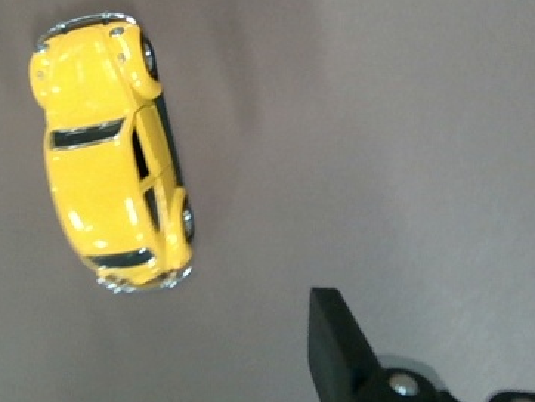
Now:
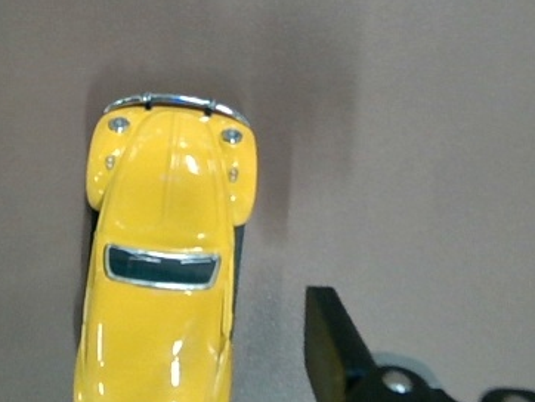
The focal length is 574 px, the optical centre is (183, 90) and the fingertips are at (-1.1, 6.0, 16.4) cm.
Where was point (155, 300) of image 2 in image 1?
[87, 156]
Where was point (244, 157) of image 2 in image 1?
[129, 44]
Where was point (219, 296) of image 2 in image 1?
[131, 143]
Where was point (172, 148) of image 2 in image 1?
[77, 52]
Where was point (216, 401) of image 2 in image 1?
[159, 221]
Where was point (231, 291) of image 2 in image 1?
[152, 142]
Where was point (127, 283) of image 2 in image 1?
[66, 149]
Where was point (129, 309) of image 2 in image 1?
[72, 167]
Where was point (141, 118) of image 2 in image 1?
[57, 40]
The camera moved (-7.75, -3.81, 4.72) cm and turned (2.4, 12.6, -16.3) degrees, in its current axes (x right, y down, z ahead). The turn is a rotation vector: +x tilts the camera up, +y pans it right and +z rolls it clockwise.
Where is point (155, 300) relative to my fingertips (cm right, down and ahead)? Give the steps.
Same point in image 1: (87, 156)
Lens distortion: small
With the camera's turn undone = (87, 156) rotated by (-2.4, -12.6, 16.3) degrees = (-69, 135)
Disparity in x = -69 − 155 = -224 px
Pixels from centre = -69 − 183 = -252 px
Depth = (focal length × move right − pixels from centre × move ahead) ÷ disparity = (574 × (-7.75) − (-252) × 4.72) ÷ (-224) = (-4448.5 − (-1189.44)) ÷ (-224) = -3259.06 ÷ (-224) = 14.5 cm
Right of the camera = (x − centre x) × depth ÷ focal length = (155 − 183) × 14.5 ÷ 574 = -0.7 cm
Down from the camera = (y − centre y) × depth ÷ focal length = (300 − 90) × 14.5 ÷ 574 = 5.3 cm
Offset = (right, down, depth) − fingertips = (-0.7, 5.3, 14.5) − (-1.1, 6.0, 16.4) = (0.4, -0.7, -1.9) cm
Would closing now pinch that exact spot? yes
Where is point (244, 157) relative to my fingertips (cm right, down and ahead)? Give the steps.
Same point in image 1: (129, 44)
Lens distortion: small
With the camera's turn undone = (129, 44) rotated by (-2.4, -12.6, 16.3) degrees = (12, 34)
Disparity in x = 12 − 244 = -232 px
Pixels from centre = 12 − 183 = -171 px
Depth = (focal length × move right − pixels from centre × move ahead) ÷ disparity = (574 × (-7.75) − (-171) × 4.72) ÷ (-232) = (-4448.5 − (-807.12)) ÷ (-232) = -3641.38 ÷ (-232) = 15.7 cm
Right of the camera = (x − centre x) × depth ÷ focal length = (244 − 183) × 15.7 ÷ 574 = 1.7 cm
Down from the camera = (y − centre y) × depth ÷ focal length = (157 − 90) × 15.7 ÷ 574 = 1.8 cm
Offset = (right, down, depth) − fingertips = (1.7, 1.8, 15.7) − (-1.1, 6.0, 16.4) = (2.8, -4.2, -0.7) cm
Would closing now pinch that exact spot? no
